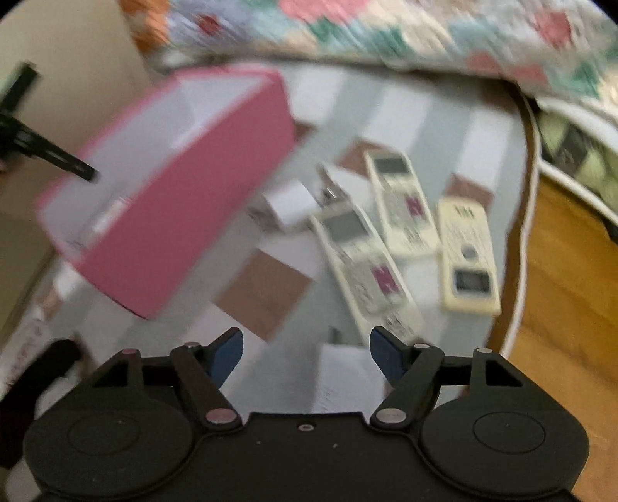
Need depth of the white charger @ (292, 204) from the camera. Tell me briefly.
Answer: 270 millimetres, roughly.
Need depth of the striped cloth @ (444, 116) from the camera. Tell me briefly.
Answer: 316 millimetres, roughly.
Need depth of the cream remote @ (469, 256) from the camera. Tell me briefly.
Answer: 231 millimetres, roughly.
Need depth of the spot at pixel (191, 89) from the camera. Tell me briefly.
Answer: 346 millimetres, roughly.
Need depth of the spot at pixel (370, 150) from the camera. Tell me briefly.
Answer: 334 millimetres, roughly.
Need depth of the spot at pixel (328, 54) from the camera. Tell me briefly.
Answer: 329 millimetres, roughly.
